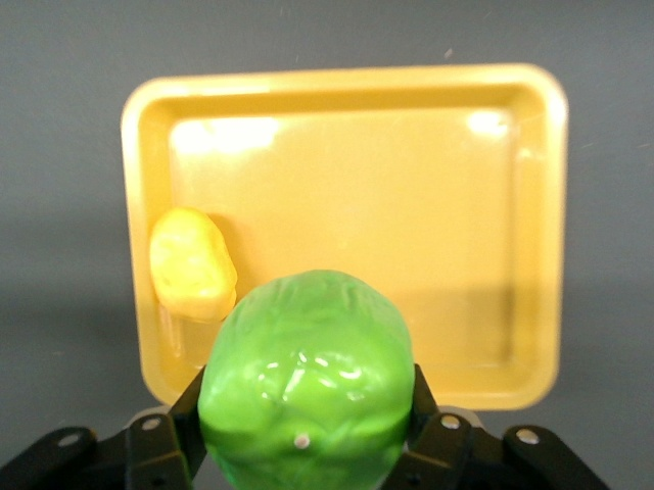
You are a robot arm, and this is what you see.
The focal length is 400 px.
> Depth to the spot @ (x=307, y=378), please.
10.4 cm, roughly.
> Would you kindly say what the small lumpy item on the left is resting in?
It is resting in a yellow tray.
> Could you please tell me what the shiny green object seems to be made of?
It seems to be made of glossy plastic.
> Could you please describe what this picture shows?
A shiny green object sits between the black gripper fingers, in front of a yellow rectangular tray that holds a small lumpy yellow object on a grey surface.
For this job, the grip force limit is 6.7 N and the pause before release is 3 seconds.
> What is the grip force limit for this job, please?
The grip force limit is 6.7 N.
